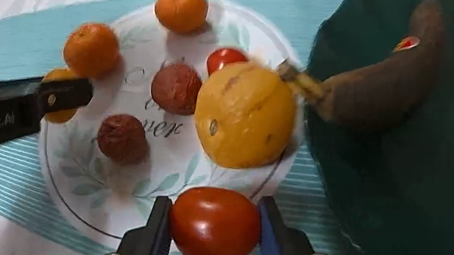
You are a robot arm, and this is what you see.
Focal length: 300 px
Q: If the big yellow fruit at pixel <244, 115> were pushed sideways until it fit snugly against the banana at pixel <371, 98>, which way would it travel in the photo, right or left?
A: Right.
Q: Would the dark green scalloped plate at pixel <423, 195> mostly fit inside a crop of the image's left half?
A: No.
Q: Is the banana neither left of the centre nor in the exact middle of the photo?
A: Yes.
